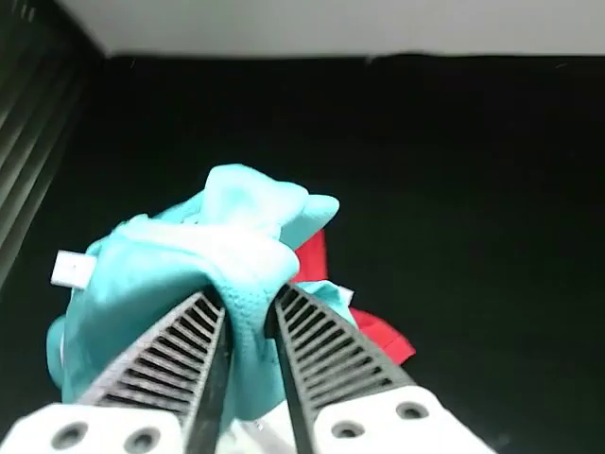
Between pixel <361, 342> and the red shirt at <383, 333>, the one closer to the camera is pixel <361, 342>.
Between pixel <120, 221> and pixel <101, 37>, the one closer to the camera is pixel <120, 221>.
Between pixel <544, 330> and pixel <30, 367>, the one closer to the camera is pixel <544, 330>.
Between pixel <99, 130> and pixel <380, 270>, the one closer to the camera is pixel <380, 270>.
